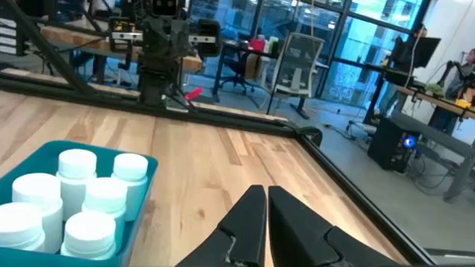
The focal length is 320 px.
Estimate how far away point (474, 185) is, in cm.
314.4
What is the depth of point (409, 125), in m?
3.431
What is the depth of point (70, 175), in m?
0.321
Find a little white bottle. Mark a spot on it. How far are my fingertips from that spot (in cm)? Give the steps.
Where the fingertips would meet: pixel (272, 203), depth ≈ 10.9 cm
Little white bottle: pixel (130, 163), depth ≈ 35.1 cm
Ahead = object depth - fingertip depth = 35.1 - 10.9 = 24.2 cm
Right of the fingertips ≈ -13.1 cm
Down from the fingertips ≈ -0.2 cm
Total distance = √(ahead² + right² + down²) = √(24.2² + (-13.1)² + (-0.2)²) = 27.5 cm
